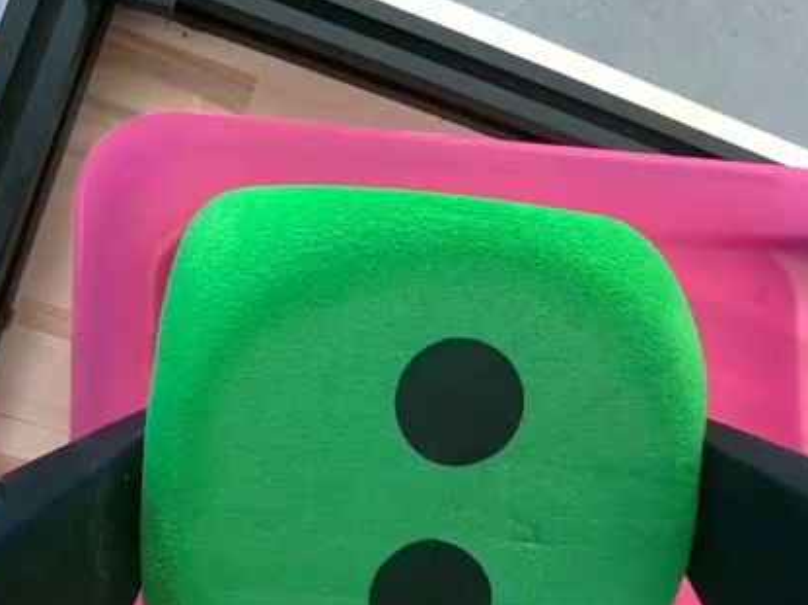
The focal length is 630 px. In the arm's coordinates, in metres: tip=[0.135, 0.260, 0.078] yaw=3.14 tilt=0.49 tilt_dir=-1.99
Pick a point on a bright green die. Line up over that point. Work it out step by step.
Bright green die: at (425, 473)
Spot straight below the gripper: (411, 425)
Offset right in the picture ≈ -0.006 m (as if seen from straight overhead; perspective puts the point's pixel right of the landing spot)
Offset up in the picture ≈ -0.005 m
Picture right, in the arm's axes = (cos(yaw), sin(yaw)) = (cos(3.14), sin(3.14)) = (-1.000, 0.002)
Picture up, in the arm's axes = (-sin(yaw), cos(yaw)) = (-0.002, -1.000)
Move = offset right × picture right + offset up × picture up = -0.006 × (-1.000, 0.002) + (-0.005) × (-0.002, -1.000) = (0.006, 0.005) m
Goal = tip + move = (0.135, 0.260) + (0.006, 0.005) = (0.141, 0.265) m
Distance to move = √(0.006² + 0.005²) = 0.008 m
Lined up before moving (within 0.02 m)? 0.008 < 0.02, so yes
